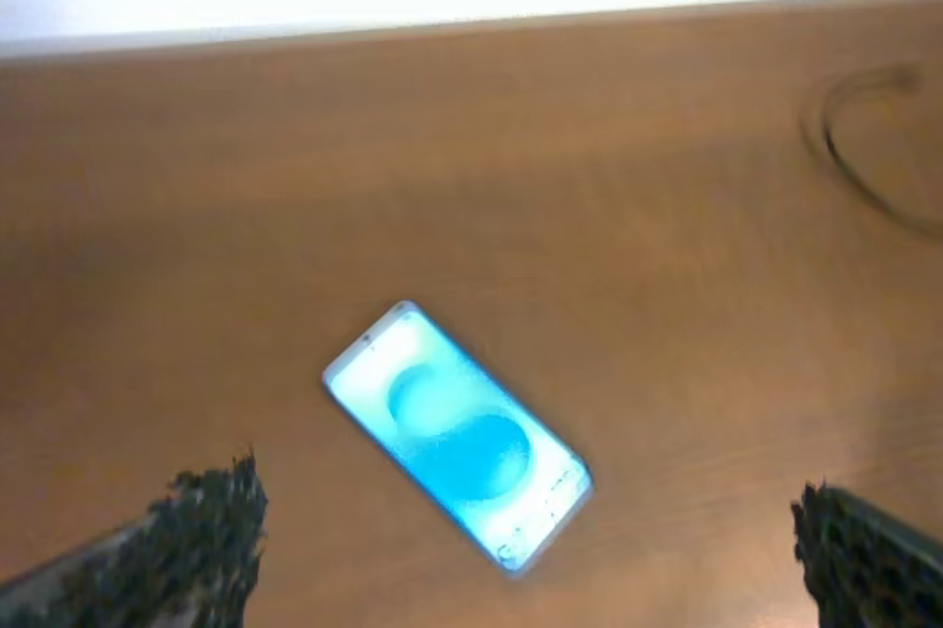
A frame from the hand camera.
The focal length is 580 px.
Tip to tip, the phone measures about seventeen centimetres.
The physical width of the phone comes out to seven centimetres.
The distance from the camera to the phone is thirty-five centimetres.
